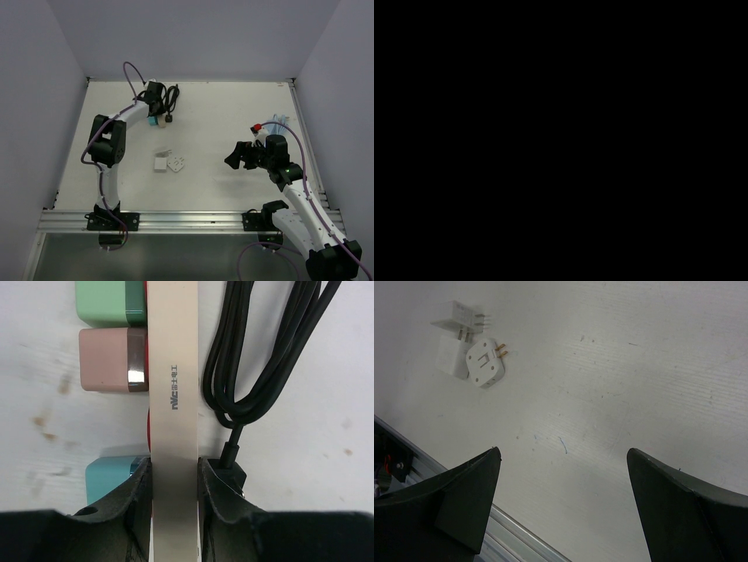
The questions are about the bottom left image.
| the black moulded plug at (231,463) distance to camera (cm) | 18 |
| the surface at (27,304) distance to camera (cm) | 15 |
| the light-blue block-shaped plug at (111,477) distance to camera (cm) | 15 |
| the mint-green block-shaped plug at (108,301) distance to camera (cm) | 15 |
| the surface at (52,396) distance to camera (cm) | 16 |
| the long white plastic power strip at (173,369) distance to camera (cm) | 13 |
